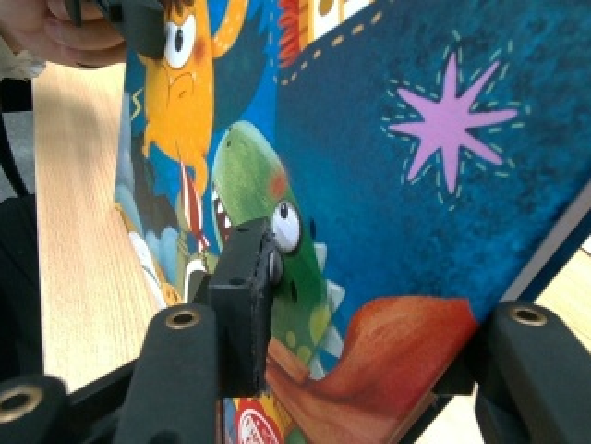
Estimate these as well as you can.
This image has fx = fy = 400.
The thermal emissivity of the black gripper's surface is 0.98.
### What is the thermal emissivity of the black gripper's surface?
0.98

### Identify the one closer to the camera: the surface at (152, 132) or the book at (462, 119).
That's the book at (462, 119).

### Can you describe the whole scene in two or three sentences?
A colourful illustrated book-like item with cartoon monsters and a purple star on a blue background fills most of the view, above a light wooden surface. Black gripper parts with brass-coloured round fittings are in the foreground. Part of a person's hand near a black object shows at the top left.

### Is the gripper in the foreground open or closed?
Open, jaws apart

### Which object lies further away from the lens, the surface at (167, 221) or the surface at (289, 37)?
The surface at (167, 221) lies farther out.

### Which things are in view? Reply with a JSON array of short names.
["illustrated book", "black gripper", "hand", "light wooden surface"]

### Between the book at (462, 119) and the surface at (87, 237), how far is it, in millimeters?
My estimate is 223 millimetres.

